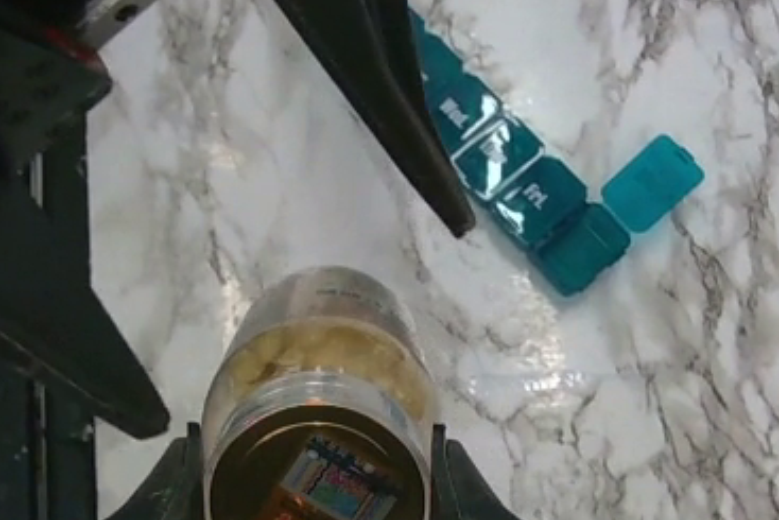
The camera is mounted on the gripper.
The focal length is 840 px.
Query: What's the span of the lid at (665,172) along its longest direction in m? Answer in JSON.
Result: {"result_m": 0.040}
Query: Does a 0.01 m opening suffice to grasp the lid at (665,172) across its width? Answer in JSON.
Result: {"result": false}
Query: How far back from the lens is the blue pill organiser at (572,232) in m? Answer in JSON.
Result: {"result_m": 0.381}
